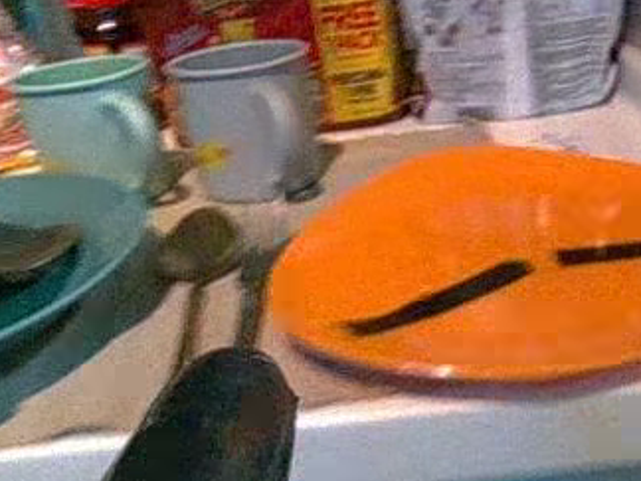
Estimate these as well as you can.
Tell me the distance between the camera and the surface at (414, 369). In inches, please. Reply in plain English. I'd say 10.3 inches.
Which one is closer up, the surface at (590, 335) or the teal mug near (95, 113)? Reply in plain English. The surface at (590, 335) is closer.
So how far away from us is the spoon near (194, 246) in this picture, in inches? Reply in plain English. Approximately 15.9 inches.
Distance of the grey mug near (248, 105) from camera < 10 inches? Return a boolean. false
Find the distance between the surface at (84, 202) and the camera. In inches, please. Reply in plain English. Maybe 16.9 inches.
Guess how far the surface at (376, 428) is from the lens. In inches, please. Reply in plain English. The surface at (376, 428) sits about 10.4 inches away.
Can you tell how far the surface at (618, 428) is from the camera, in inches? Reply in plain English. The camera is 10.1 inches from the surface at (618, 428).
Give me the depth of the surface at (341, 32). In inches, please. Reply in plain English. The surface at (341, 32) sits about 22.0 inches away.
